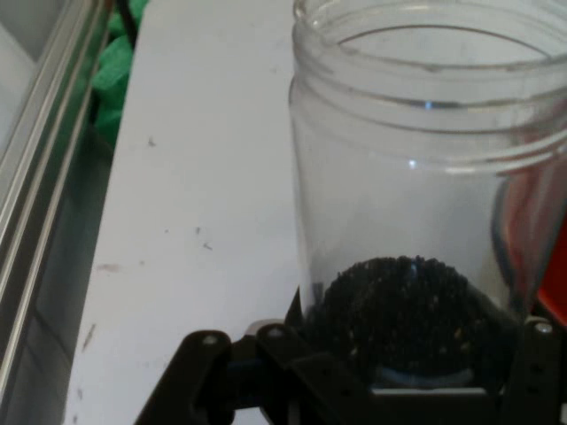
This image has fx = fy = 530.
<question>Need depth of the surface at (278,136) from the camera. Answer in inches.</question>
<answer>That's 16.1 inches.</answer>
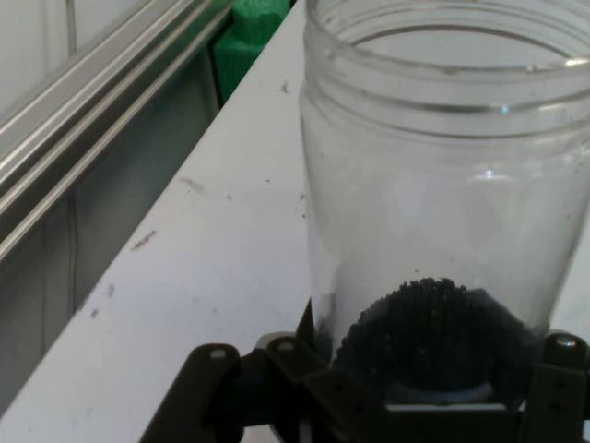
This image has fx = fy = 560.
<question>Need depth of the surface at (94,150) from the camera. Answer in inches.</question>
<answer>That's 19.9 inches.</answer>
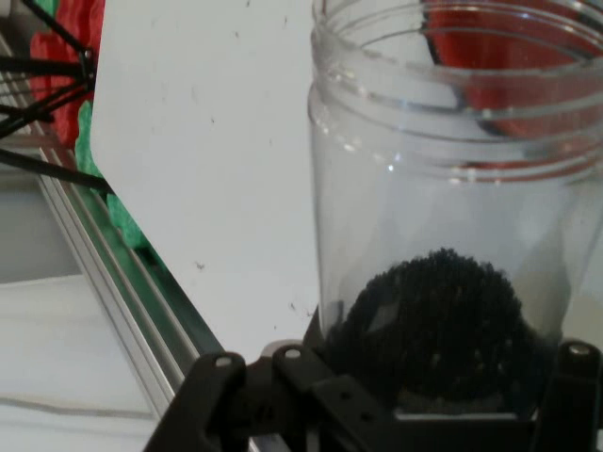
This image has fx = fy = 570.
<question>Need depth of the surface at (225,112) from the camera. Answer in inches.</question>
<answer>That's 17.3 inches.</answer>
